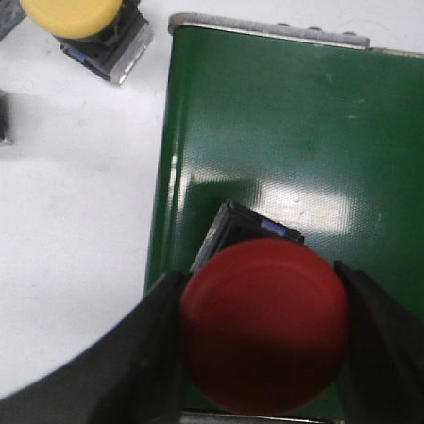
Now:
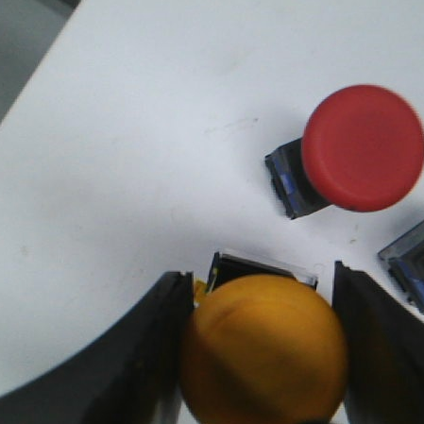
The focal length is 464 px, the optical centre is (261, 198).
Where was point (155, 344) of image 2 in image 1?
on the gripper
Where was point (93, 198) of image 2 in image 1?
out of view
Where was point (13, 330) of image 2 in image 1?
out of view
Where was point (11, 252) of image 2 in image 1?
out of view
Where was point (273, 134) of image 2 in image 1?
out of view
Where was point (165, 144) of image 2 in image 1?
out of view
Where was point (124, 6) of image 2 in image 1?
out of view
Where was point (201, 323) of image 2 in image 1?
moved
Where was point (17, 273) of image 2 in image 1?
out of view
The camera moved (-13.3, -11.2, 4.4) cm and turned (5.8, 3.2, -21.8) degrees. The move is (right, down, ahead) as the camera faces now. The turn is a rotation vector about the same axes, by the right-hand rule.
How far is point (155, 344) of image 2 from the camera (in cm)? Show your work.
In image 1: it moves with the camera, so can't triangulate
Depth ≈ 8.2 cm
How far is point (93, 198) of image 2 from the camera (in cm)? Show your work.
In image 1: out of view, so can't triangulate
Depth ≈ 19.3 cm
